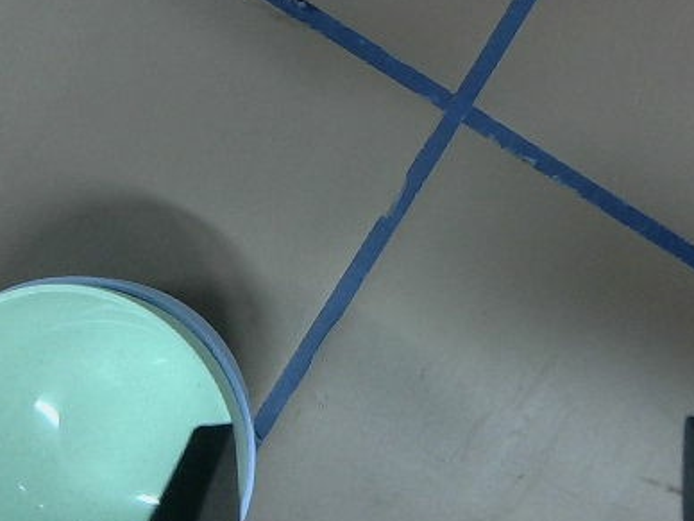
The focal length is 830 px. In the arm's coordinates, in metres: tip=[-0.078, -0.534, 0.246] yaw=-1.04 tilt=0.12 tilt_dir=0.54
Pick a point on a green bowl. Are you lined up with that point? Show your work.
Green bowl: at (47, 416)
Going straight down, the gripper lands at: (422, 270)
Error right in the image: about -0.182 m
Error up in the image: about -0.063 m
Image right, in the arm's axes = (cos(yaw), sin(yaw)) = (cos(-1.04), sin(-1.04)) = (0.506, -0.862)
Image up, in the arm's axes = (-sin(yaw), cos(yaw)) = (0.862, 0.506)
Move = error right * image right + error up * image up = -0.182 * (0.506, -0.862) + (-0.063) * (0.862, 0.506) = (-0.146, 0.125) m
New position = tip + move = (-0.078, -0.534) + (-0.146, 0.125) = (-0.224, -0.409) m
Length of the move = sqrt((-0.146)^2 + 0.125^2) = 0.192 m
Lined up (within 0.02 m)? 0.192 >= 0.02, so no
